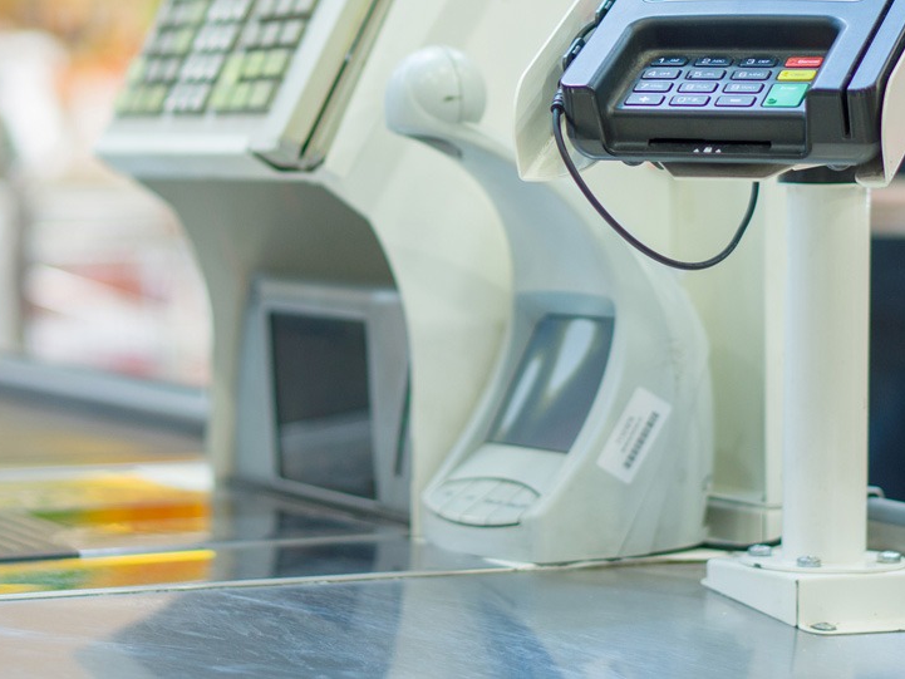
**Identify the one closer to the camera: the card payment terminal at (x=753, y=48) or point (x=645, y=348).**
card payment terminal at (x=753, y=48)

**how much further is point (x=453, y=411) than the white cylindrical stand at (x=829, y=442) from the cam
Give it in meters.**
0.25

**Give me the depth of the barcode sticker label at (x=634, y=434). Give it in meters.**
1.59

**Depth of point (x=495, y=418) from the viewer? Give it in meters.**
1.67

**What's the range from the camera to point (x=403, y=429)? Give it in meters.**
1.71

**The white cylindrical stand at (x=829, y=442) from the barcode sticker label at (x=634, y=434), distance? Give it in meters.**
0.18

